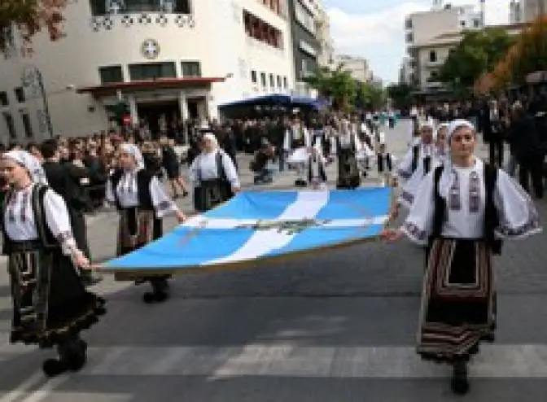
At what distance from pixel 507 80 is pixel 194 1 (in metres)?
35.0

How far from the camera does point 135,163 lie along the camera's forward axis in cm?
786

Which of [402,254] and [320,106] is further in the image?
[320,106]

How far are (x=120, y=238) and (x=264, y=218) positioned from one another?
1731 millimetres

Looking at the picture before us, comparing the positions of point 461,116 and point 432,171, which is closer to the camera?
point 432,171

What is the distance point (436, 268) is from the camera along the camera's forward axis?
4.80 metres

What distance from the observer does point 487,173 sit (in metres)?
4.74

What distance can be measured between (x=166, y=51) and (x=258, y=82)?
1334cm

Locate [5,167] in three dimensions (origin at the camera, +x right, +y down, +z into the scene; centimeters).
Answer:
(-217, -27, 550)

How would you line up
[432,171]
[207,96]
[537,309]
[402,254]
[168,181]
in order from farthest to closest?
[207,96] > [168,181] > [402,254] > [537,309] > [432,171]

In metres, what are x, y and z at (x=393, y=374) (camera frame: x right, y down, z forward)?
(0.92, 1.33, 5.19)

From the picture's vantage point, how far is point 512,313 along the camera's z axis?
633 centimetres

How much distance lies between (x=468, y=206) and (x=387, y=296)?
8.73 ft

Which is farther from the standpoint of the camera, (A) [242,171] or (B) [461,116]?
(B) [461,116]

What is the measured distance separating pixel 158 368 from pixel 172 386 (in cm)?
46

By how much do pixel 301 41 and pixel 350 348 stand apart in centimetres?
6938

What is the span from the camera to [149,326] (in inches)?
275

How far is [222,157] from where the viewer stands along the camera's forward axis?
950 cm

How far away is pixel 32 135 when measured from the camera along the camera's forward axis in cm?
4131

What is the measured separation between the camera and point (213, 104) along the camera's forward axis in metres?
40.2

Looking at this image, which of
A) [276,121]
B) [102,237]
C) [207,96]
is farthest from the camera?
[207,96]

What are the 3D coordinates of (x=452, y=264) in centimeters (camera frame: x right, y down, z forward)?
(126, 44, 477)

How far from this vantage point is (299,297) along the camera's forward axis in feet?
24.5
